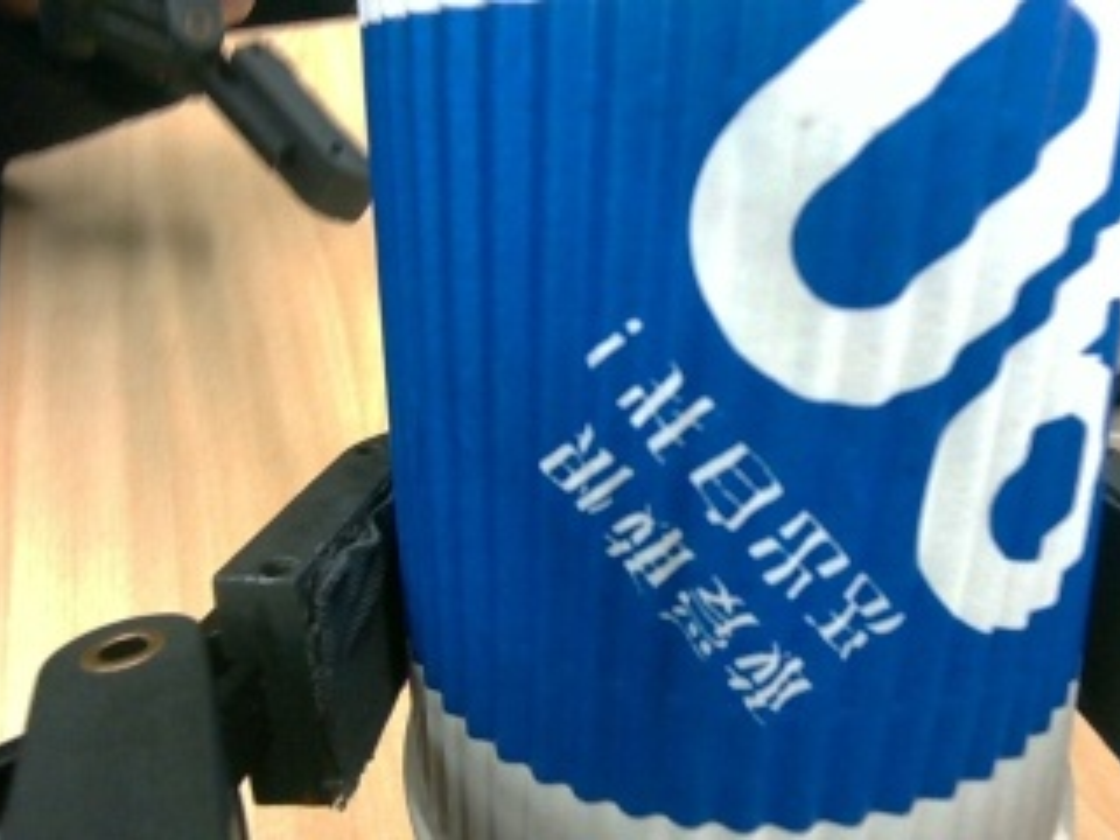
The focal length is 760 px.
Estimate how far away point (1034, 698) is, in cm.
6.3
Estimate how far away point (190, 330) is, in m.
0.279
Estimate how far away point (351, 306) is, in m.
0.293
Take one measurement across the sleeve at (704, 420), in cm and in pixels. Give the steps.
Physical span ≈ 5.7 cm
Opposite edges: (390, 420), (1107, 420)
Span in the image = 1107 - 390 = 717 px
